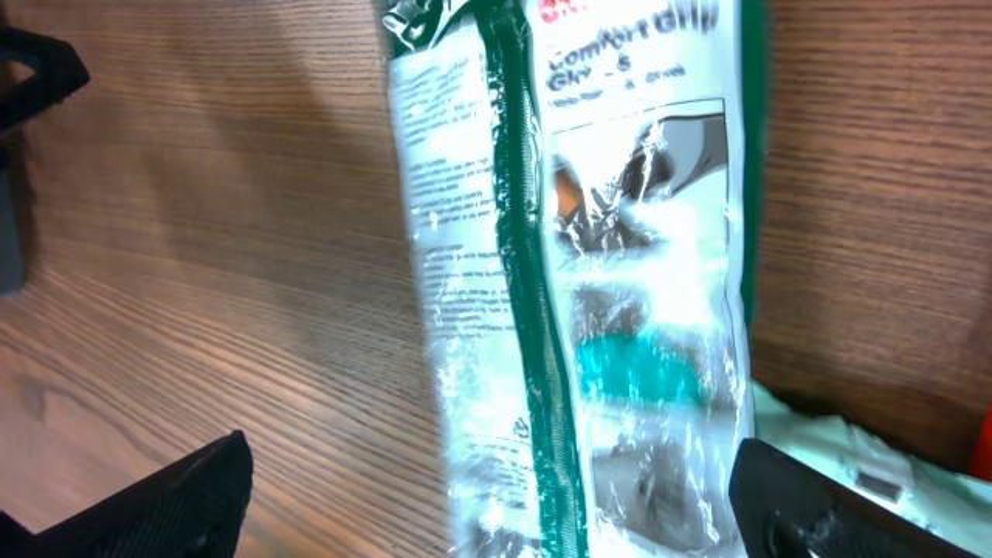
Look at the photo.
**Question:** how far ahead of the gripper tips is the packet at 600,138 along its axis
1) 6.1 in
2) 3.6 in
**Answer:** 2

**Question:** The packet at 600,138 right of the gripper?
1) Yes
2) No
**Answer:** 1

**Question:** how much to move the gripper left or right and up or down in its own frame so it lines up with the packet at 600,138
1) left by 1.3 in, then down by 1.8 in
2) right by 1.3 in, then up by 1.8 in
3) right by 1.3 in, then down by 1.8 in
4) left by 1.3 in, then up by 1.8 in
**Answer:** 2

